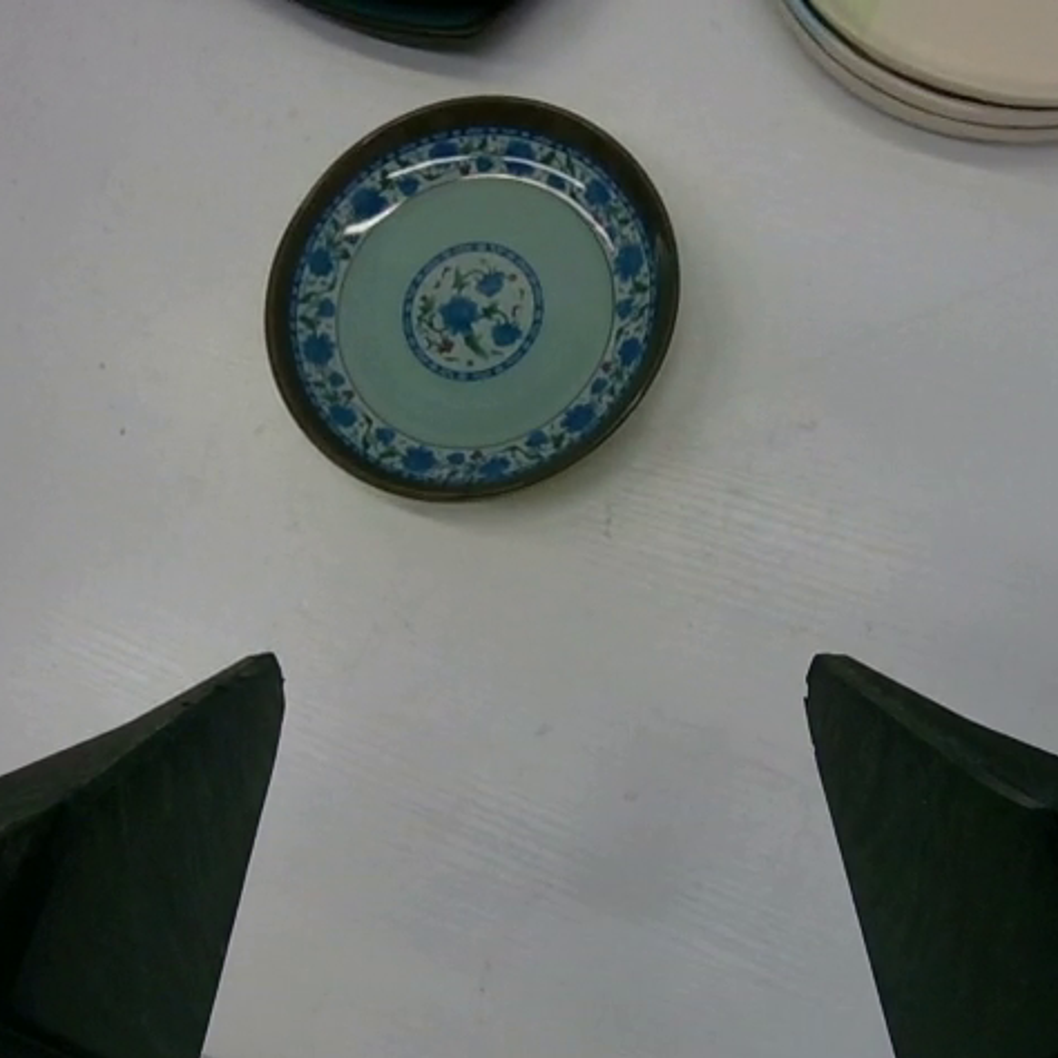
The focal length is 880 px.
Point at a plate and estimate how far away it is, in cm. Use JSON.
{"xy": [474, 291], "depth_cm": 33.0}
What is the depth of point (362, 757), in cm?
32.6
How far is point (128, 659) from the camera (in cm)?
34.1
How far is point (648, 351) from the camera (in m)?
0.306
